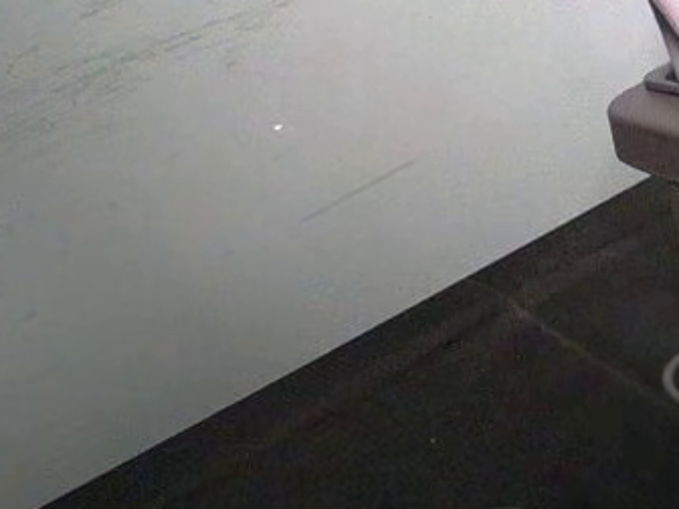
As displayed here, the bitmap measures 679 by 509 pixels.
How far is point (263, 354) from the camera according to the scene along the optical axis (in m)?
0.768

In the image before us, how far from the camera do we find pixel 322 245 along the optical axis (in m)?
0.751

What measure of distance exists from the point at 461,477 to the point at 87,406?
47.4 centimetres

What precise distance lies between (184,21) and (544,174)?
0.395m

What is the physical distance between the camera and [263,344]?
76.4 centimetres

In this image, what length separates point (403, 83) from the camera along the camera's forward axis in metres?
0.724

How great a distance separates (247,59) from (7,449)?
40.7cm

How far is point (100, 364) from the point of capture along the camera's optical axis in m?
0.709

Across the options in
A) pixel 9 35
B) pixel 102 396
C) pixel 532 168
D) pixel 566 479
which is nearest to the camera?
pixel 566 479

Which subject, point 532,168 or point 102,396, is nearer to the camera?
point 102,396

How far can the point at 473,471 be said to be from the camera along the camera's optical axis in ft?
1.117

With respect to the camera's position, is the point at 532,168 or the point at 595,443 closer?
the point at 595,443

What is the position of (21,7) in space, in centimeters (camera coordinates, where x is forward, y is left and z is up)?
(58.6, 24.2, 18.8)

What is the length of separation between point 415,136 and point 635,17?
0.257m

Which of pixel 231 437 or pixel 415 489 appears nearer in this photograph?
pixel 415 489

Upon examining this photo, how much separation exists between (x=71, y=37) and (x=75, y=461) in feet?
1.264

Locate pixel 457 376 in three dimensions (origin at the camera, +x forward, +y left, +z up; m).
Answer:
(0.388, -0.056, -0.059)

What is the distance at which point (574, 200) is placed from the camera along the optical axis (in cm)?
84.2

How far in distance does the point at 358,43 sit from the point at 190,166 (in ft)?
0.597

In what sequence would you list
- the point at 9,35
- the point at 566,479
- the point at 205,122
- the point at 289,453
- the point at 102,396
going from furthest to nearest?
the point at 102,396, the point at 205,122, the point at 9,35, the point at 289,453, the point at 566,479

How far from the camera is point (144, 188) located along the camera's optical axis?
2.195 ft

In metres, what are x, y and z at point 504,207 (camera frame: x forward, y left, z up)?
(0.812, -0.165, 0.048)

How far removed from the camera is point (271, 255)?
0.734 meters
